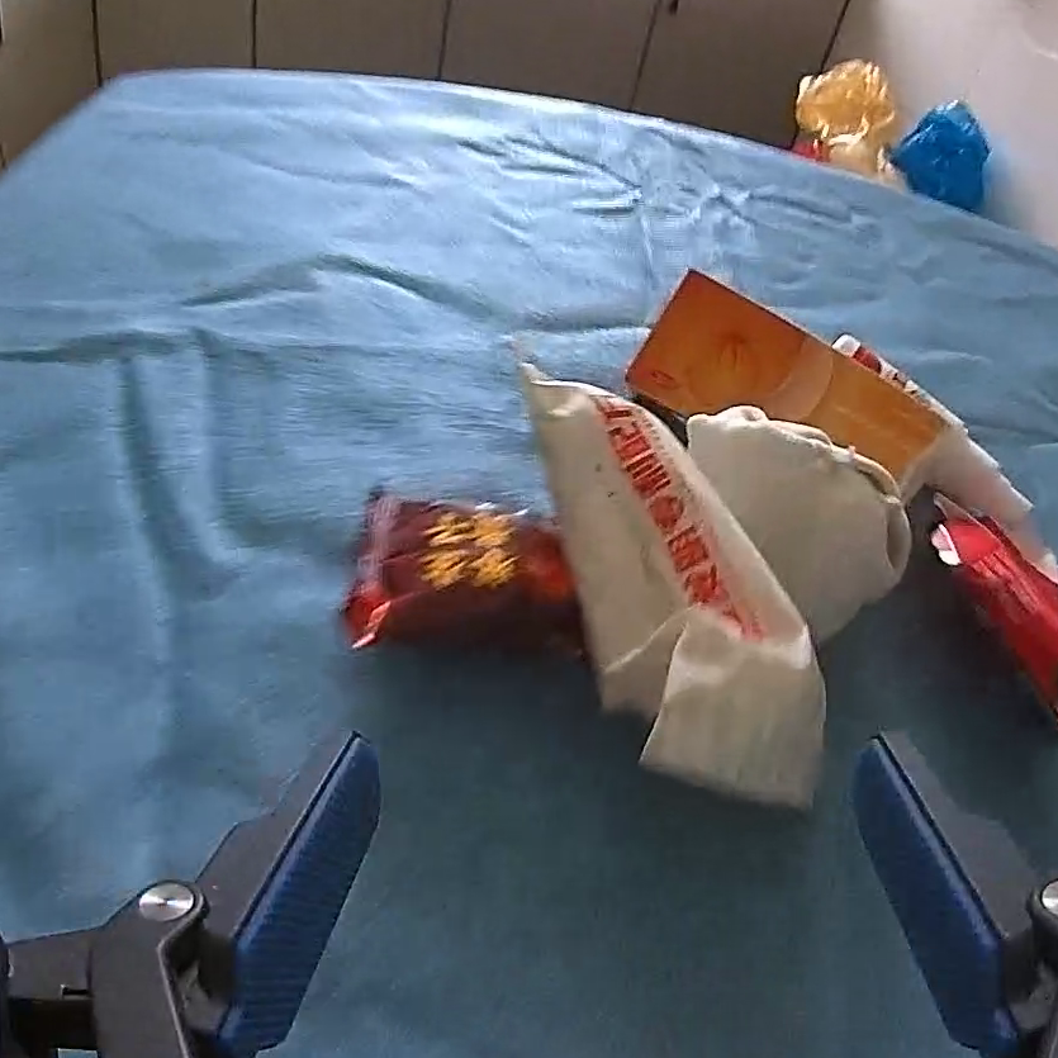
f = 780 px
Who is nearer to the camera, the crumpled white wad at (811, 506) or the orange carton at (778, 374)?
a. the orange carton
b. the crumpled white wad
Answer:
b. the crumpled white wad
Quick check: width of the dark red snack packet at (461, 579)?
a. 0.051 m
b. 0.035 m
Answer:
b. 0.035 m
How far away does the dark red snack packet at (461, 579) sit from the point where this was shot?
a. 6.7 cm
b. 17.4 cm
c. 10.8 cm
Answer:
b. 17.4 cm
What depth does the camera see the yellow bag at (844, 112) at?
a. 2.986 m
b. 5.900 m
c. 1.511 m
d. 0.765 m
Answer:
d. 0.765 m
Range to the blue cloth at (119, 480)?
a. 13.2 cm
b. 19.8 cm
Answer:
b. 19.8 cm
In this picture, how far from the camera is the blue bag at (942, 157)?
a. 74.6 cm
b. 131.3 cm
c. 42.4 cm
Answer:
a. 74.6 cm
